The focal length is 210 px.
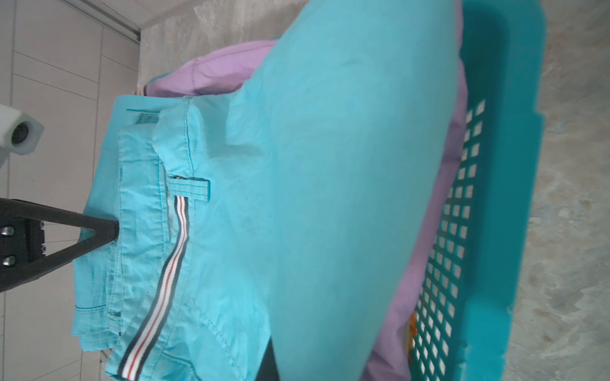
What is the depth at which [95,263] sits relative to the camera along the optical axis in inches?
8.30

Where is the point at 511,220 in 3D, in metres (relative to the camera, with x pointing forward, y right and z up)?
(0.096, 0.096, -0.010)

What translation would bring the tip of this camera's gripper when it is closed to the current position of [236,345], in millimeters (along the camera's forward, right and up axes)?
(56, -45, -49)

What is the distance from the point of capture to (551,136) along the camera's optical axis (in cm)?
16.4

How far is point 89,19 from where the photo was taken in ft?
1.54

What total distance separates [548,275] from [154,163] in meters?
0.34

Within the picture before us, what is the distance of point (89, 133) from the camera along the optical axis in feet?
1.67

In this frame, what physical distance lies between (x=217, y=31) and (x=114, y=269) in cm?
37.3

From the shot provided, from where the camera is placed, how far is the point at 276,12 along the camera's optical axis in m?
0.30

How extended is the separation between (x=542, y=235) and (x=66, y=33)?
819 millimetres

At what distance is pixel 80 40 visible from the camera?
0.47 metres

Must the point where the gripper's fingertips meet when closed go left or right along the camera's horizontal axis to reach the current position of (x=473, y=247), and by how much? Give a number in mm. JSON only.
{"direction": "right", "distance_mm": 86}

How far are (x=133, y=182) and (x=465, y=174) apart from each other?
26.8 centimetres

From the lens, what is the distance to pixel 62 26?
445 millimetres

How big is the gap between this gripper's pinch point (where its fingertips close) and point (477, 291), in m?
0.09

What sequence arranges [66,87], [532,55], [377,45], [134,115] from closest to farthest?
1. [377,45]
2. [532,55]
3. [134,115]
4. [66,87]

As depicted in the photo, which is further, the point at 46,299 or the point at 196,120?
the point at 46,299

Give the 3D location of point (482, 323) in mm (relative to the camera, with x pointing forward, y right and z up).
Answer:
(102, 88, -57)

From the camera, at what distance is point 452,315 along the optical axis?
11.8 cm

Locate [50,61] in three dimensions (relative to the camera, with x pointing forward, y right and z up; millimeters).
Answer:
(443, -519, 260)

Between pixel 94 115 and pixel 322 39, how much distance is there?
0.68 meters

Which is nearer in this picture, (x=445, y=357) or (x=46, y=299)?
(x=445, y=357)

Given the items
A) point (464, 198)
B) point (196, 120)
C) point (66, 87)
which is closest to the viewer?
point (464, 198)

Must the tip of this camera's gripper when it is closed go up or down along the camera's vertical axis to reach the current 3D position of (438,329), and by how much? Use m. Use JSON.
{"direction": "down", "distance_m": 0.028}

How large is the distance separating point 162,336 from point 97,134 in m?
0.57

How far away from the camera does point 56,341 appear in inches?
20.55

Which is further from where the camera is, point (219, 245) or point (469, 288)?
point (219, 245)
